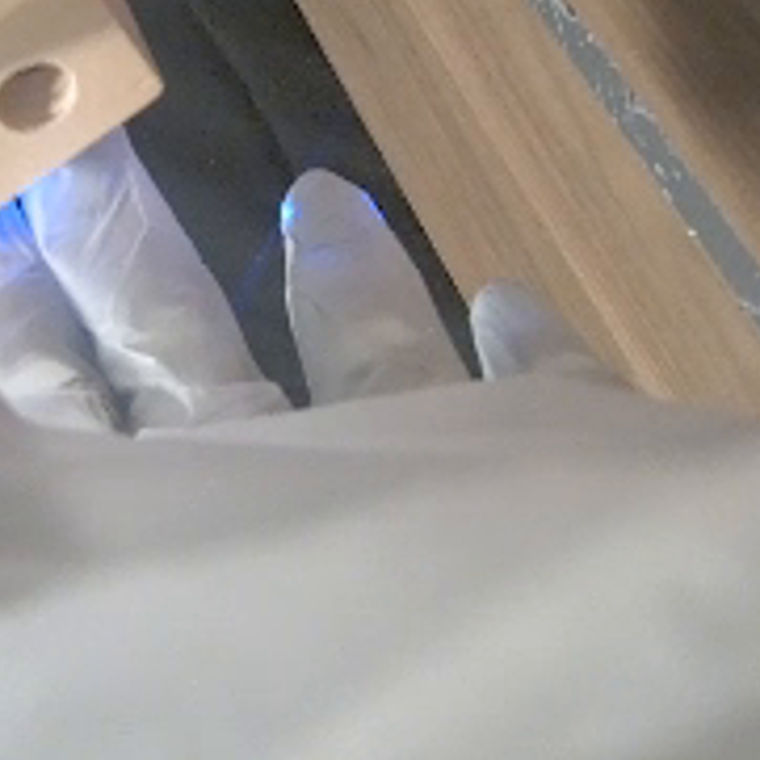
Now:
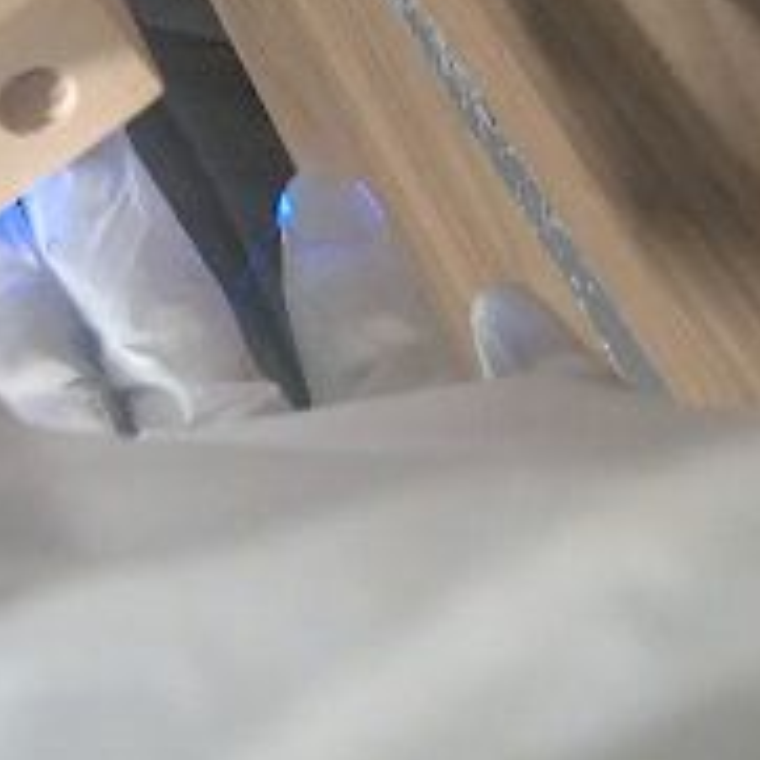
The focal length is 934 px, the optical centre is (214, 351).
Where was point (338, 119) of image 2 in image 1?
[399, 41]
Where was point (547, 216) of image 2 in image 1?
[630, 103]
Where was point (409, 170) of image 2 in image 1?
[477, 81]
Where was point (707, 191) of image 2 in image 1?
out of view
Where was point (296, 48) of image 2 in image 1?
out of view
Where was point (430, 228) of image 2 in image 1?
[499, 140]
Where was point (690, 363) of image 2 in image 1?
out of view
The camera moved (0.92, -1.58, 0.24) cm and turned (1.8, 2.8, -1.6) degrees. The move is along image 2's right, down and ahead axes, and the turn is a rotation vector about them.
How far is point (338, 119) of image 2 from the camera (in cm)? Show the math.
In image 1: (399, 41)
Lens distortion: small, but non-square pixels can throw off triangulation
Estimated depth ≈ 42.5 cm
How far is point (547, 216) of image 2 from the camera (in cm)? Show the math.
In image 1: (630, 103)
Lens distortion: small, but non-square pixels can throw off triangulation
Estimated depth ≈ 25.1 cm
